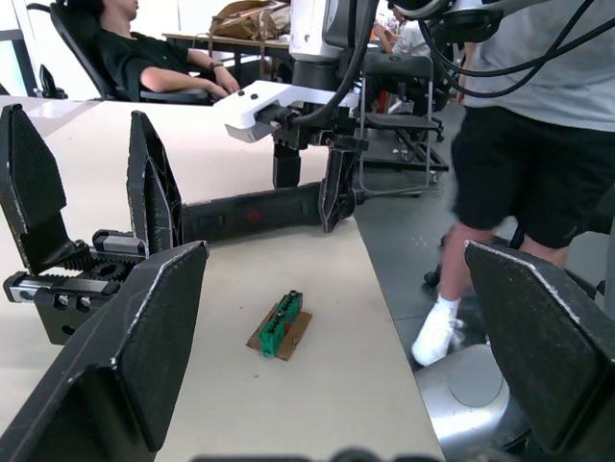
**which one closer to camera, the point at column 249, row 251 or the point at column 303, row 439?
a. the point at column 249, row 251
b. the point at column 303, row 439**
b. the point at column 303, row 439

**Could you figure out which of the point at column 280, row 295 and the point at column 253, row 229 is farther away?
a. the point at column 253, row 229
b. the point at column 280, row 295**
a. the point at column 253, row 229

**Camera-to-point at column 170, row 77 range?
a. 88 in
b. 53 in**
b. 53 in

